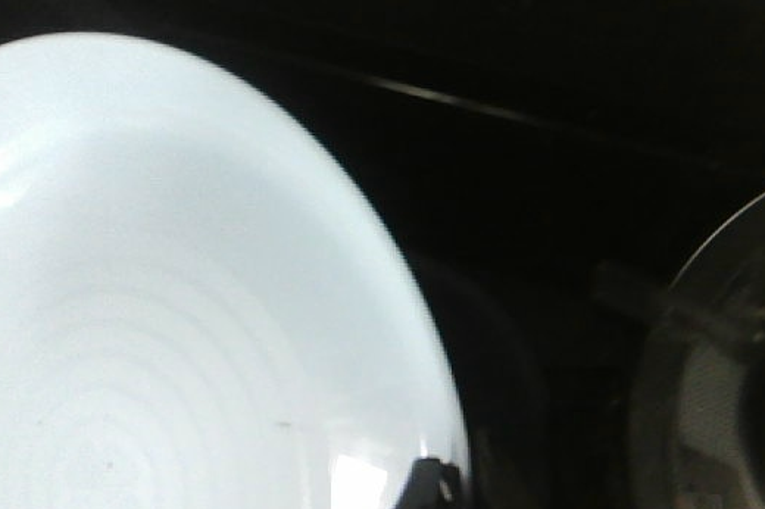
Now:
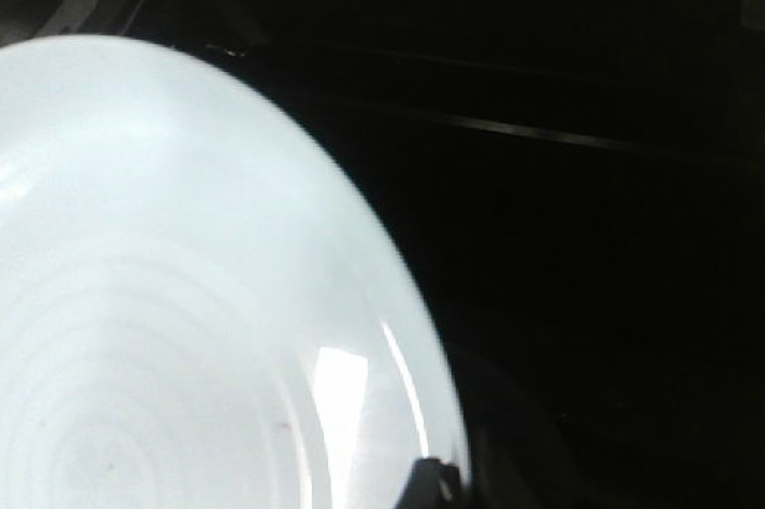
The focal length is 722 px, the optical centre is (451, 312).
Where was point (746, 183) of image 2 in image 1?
[592, 447]
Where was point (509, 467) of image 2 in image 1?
on the gripper
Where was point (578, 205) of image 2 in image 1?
hidden
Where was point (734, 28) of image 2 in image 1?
[596, 272]
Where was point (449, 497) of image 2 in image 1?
on the gripper
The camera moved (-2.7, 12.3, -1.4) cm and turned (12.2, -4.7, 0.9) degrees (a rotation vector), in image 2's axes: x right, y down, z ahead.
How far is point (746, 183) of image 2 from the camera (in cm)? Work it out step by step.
In image 1: (592, 447)
Lens distortion: small
With the camera's turn undone = (592, 447) rotated by (-12.2, 4.7, -0.9) degrees = (670, 617)
Shift in y = 617 - 183 = 434 px
Pixels from centre = 617 - 312 = 305 px
Depth = (focal length * move down - pixels from centre * move ahead) / shift = (722 * 12.3 - 305 * (-1.4)) / 434 = (8880.6 - (-427)) / 434 = 9307.6 / 434 = 21.4 cm
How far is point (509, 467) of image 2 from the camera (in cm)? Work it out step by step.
In image 1: it moves with the camera, so can't triangulate
Estimated depth: about 10.8 cm
